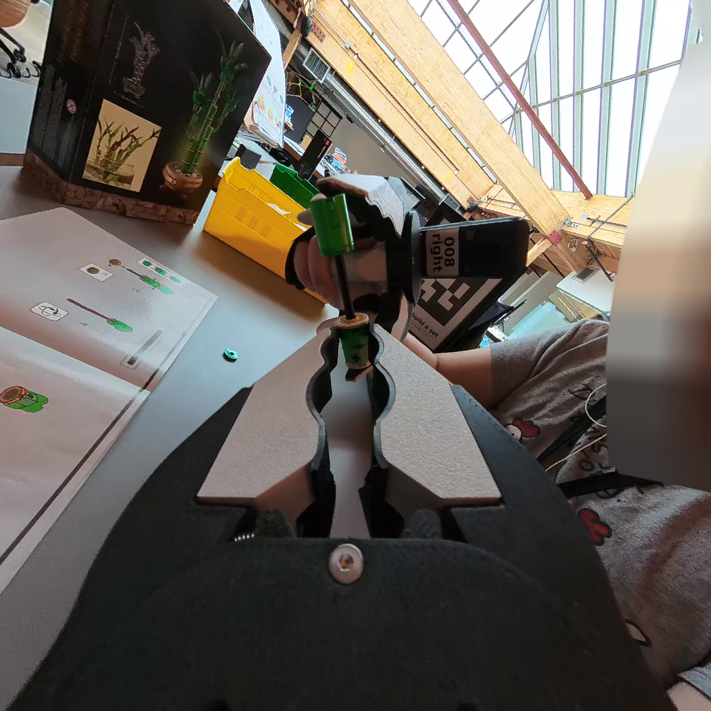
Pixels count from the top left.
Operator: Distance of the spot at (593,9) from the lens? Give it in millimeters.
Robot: ~4462 millimeters.
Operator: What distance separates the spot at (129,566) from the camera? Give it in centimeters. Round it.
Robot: ~5 centimeters.
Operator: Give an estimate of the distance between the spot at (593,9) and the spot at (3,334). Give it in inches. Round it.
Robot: ~303 inches.
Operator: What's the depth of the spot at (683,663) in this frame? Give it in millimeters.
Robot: ~220 millimeters.
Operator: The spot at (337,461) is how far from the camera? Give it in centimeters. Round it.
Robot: ~33 centimeters.
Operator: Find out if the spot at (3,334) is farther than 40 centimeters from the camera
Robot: No.
